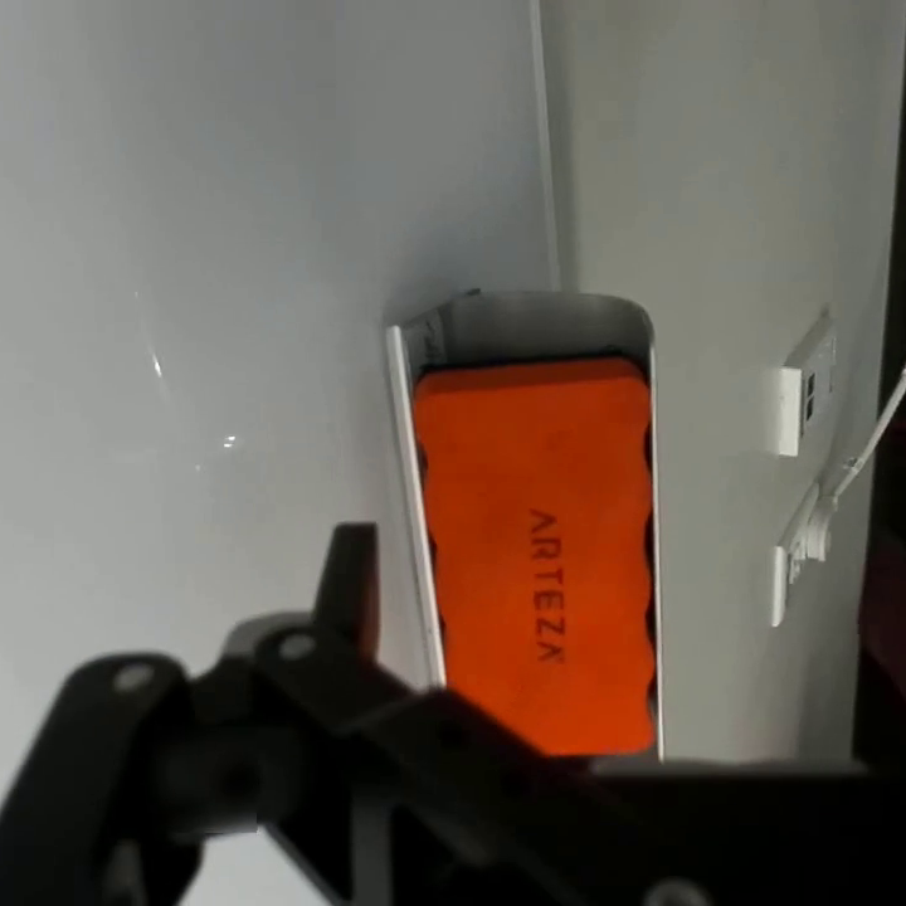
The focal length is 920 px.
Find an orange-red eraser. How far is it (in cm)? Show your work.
Position in the image: (530, 554)
Endpoints: (435, 566), (647, 553)
Apparent size = √((647 - 435)² + (566 - 553)²) = 212 px
Actual size ≈ 5.3 cm
Distance from the camera = focal length × actual size / apparent size = 920 × 5.3 / 212 = 23.0 cm
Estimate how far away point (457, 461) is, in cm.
22.5
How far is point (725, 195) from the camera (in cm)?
49.9
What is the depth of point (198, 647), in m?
0.202
